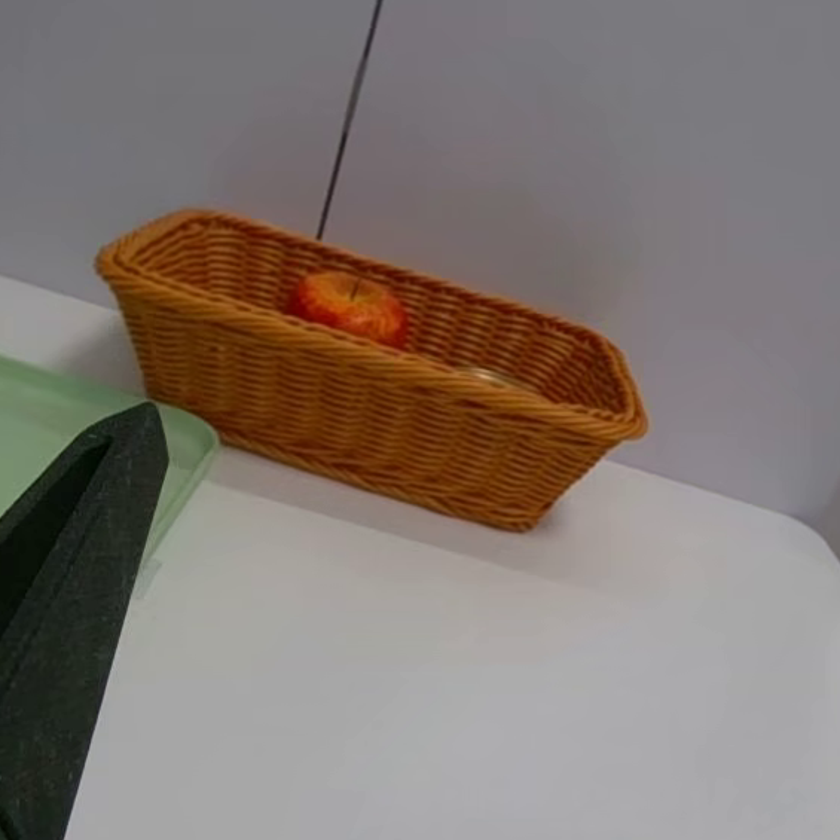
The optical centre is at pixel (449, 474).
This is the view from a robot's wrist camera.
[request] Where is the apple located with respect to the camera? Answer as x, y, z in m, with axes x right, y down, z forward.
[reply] -0.060, -0.101, 0.566
